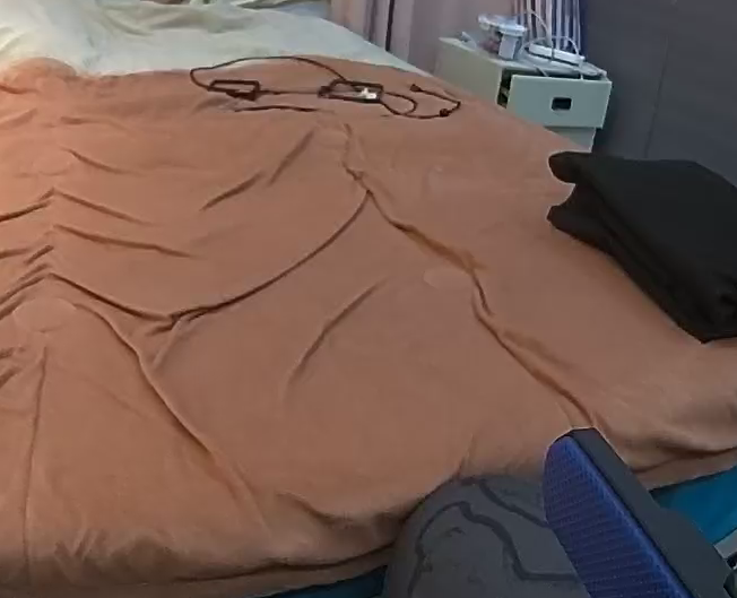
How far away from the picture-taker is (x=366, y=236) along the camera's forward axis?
71.8 cm

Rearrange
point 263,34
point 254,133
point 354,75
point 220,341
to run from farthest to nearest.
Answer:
point 263,34 > point 354,75 > point 254,133 > point 220,341

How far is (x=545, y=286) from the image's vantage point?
67.0cm

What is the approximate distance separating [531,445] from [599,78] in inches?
68.87

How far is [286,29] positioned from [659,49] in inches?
41.82

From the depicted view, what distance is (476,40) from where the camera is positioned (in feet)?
6.634

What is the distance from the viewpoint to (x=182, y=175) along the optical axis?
2.602 feet

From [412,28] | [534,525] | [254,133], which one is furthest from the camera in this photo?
[412,28]

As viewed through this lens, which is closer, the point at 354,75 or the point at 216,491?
the point at 216,491

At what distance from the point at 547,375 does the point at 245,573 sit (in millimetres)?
279

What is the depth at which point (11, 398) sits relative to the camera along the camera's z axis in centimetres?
42.9

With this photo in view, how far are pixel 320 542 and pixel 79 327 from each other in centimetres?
26.1

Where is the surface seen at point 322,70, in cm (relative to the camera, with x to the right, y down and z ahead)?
(-8.0, -43.0, 127.4)

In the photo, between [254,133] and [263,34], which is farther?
[263,34]

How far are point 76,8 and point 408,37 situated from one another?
102.7 centimetres

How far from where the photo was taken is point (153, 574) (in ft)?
1.194

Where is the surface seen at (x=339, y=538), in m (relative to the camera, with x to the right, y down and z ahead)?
(-0.014, 0.145, 0.405)

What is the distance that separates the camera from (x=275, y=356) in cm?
52.1

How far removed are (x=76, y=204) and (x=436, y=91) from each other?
0.744 meters

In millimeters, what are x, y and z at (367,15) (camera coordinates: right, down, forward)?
(17, -824, 1934)

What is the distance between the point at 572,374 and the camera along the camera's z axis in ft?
1.799

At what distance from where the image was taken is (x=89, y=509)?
0.365 meters
